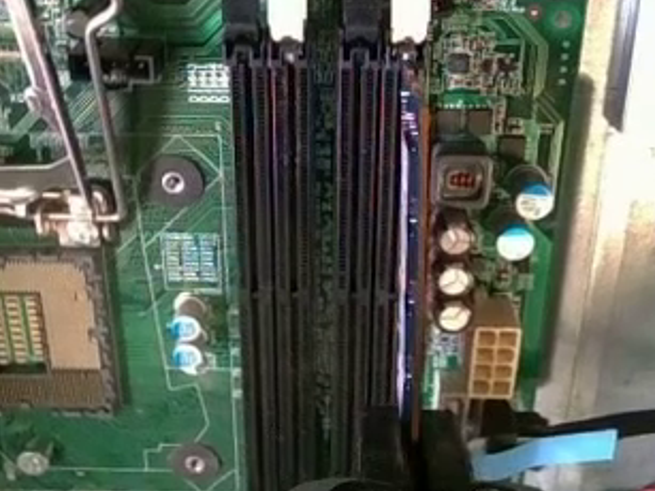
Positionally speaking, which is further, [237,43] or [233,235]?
[233,235]

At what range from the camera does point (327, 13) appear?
155 mm

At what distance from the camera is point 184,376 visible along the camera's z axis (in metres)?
0.198

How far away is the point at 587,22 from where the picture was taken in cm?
16.5

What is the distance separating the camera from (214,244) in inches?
7.11

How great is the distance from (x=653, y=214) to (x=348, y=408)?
0.082m

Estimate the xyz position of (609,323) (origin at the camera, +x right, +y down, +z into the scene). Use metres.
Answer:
(0.069, 0.019, 0.205)

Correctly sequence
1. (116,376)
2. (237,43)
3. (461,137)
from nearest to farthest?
1. (237,43)
2. (461,137)
3. (116,376)

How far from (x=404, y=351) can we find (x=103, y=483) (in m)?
0.086

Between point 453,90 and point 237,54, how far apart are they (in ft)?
0.146

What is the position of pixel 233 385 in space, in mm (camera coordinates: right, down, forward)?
(-22, 32, 198)

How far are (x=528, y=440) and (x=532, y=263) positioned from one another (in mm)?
38

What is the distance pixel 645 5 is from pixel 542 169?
0.124ft

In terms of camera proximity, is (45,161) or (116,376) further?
(116,376)

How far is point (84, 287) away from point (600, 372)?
0.126 metres

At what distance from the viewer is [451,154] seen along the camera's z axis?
16.2cm

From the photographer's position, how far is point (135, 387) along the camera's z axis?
0.199 m

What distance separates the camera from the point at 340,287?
17.9 cm

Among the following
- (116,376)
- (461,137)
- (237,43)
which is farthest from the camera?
(116,376)

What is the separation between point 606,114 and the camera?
0.575ft

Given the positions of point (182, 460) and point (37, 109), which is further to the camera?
point (182, 460)

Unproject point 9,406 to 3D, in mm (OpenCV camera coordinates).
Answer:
(-73, 37, 199)

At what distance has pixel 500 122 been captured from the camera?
0.166m
